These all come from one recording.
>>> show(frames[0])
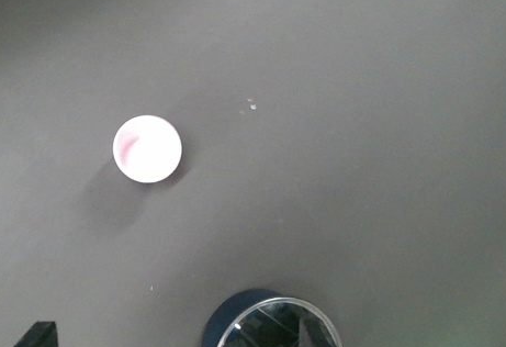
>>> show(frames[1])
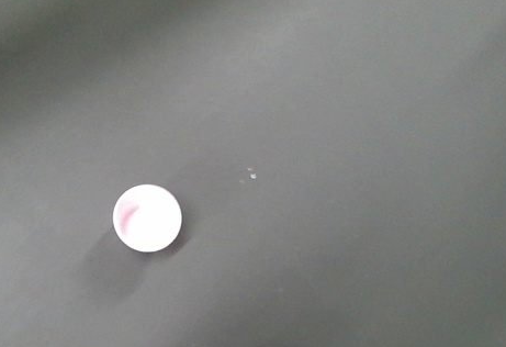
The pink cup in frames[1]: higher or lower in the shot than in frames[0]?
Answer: Lower
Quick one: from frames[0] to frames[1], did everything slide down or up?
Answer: Down
